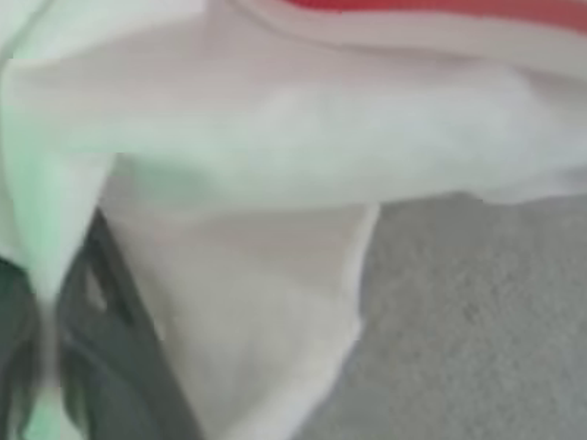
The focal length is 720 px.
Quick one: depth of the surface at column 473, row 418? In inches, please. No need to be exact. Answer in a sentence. In this image, the depth of the surface at column 473, row 418 is roughly 6 in.
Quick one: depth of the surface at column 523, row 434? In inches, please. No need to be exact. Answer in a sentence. In this image, the depth of the surface at column 523, row 434 is roughly 7 in.
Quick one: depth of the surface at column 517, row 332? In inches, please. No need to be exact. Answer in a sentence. In this image, the depth of the surface at column 517, row 332 is roughly 6 in.
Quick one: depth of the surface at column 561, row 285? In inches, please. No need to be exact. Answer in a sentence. In this image, the depth of the surface at column 561, row 285 is roughly 7 in.
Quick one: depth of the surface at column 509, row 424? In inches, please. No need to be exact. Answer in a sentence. In this image, the depth of the surface at column 509, row 424 is roughly 7 in.
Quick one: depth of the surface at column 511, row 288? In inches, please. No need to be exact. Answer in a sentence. In this image, the depth of the surface at column 511, row 288 is roughly 6 in.
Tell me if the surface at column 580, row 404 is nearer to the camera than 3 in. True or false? False
